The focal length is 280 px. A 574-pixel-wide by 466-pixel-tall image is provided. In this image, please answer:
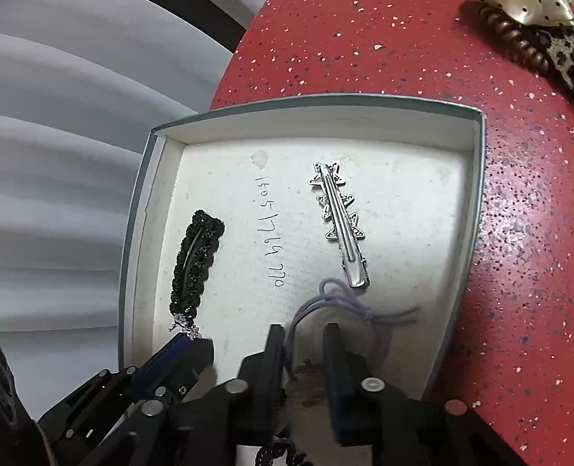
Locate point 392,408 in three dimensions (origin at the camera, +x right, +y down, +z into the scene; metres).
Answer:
(0.030, 0.049, 0.063)

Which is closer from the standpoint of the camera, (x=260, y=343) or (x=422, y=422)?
(x=422, y=422)

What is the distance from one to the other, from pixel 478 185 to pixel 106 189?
0.375 m

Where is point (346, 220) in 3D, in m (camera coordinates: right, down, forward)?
(0.027, -0.006, 0.124)

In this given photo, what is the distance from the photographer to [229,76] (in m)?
0.202

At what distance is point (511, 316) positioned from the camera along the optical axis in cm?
8.6

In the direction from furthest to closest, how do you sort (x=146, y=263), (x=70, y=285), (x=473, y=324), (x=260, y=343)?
(x=70, y=285) → (x=146, y=263) → (x=260, y=343) → (x=473, y=324)

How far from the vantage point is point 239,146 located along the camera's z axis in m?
0.174

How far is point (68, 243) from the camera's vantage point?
0.263m

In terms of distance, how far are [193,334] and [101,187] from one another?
248mm

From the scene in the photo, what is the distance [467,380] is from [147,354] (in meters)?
0.243

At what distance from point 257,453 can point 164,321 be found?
12.6 centimetres

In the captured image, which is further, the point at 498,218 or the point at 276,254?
the point at 276,254

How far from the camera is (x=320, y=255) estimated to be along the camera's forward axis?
13.4 cm

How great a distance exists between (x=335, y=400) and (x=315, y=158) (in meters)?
0.115

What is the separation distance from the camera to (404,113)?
0.314 feet

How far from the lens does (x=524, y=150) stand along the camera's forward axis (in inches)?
3.50

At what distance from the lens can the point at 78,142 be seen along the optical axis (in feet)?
0.752

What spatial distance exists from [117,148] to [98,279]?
0.206m

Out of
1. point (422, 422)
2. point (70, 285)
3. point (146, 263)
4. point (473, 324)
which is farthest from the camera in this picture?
point (70, 285)

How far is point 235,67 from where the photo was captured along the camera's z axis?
200 mm

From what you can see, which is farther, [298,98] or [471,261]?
[298,98]

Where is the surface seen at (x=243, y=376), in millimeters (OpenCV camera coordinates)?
(-16, 50, 87)
